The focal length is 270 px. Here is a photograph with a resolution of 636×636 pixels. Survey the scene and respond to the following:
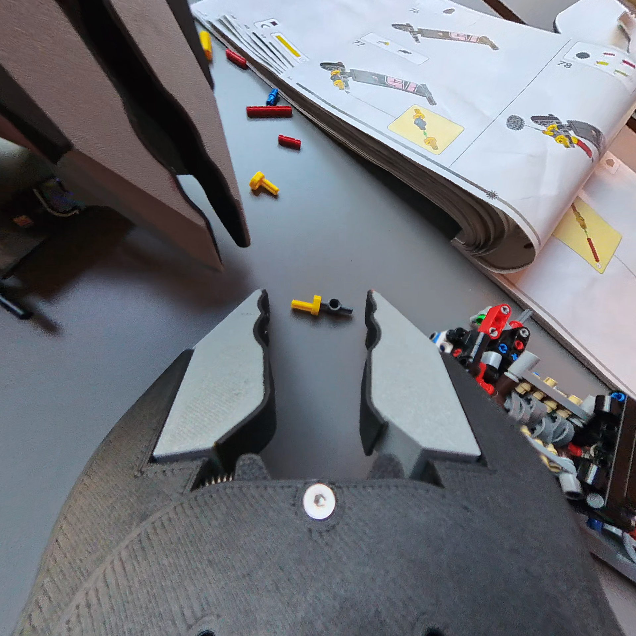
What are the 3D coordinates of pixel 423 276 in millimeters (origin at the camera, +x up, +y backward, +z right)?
(27, -176, 70)

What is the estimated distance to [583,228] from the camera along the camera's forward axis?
0.678 ft

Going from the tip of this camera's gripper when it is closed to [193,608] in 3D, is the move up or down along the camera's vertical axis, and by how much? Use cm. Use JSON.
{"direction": "down", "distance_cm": 5.6}

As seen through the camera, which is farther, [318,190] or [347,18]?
[347,18]

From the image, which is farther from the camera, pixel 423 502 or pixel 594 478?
pixel 594 478

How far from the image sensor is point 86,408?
124 mm

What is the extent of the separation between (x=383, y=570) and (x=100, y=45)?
0.168 meters

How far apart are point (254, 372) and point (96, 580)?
1.99 inches

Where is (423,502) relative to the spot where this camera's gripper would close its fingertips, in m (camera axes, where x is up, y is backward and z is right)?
(-0.048, 0.103, 0.020)

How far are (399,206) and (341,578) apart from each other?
0.196 metres

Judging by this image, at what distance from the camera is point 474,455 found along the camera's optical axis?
6.2 centimetres

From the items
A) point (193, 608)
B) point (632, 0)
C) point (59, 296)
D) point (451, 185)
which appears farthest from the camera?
point (632, 0)

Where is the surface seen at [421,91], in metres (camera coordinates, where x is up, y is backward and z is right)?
(0.157, -0.185, 0.072)

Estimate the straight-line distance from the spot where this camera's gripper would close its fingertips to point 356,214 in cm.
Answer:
6.7

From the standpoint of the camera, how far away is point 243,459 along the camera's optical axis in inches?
2.34

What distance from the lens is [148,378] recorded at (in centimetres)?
13.2

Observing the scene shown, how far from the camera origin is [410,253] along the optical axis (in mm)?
179

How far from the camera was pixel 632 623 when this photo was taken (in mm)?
144

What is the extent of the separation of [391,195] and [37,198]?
0.196 metres

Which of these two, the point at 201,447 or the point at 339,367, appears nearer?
the point at 201,447

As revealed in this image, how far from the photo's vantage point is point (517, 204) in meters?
0.149

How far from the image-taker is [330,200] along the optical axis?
178 mm

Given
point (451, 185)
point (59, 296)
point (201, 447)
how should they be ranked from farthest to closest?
point (451, 185)
point (59, 296)
point (201, 447)

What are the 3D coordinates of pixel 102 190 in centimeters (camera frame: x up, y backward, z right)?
(4.3, -9.1, -7.3)

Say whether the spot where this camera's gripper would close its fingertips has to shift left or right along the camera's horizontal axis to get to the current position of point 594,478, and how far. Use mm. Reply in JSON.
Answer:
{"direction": "right", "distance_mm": 113}

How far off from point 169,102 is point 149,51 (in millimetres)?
14

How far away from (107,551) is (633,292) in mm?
320
